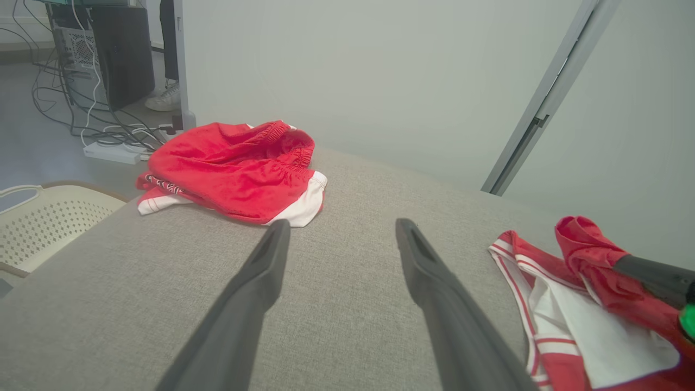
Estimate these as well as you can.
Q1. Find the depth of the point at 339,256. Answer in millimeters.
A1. Roughly 271 millimeters.

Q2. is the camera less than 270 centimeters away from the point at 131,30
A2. Yes.

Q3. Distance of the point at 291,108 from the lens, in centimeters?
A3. Roughly 79.4 centimeters.

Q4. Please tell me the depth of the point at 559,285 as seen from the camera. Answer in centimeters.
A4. Roughly 24.7 centimeters.

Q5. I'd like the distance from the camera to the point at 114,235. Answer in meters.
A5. Roughly 0.250 meters.

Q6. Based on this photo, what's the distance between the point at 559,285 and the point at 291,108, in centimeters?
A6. Roughly 73.3 centimeters.

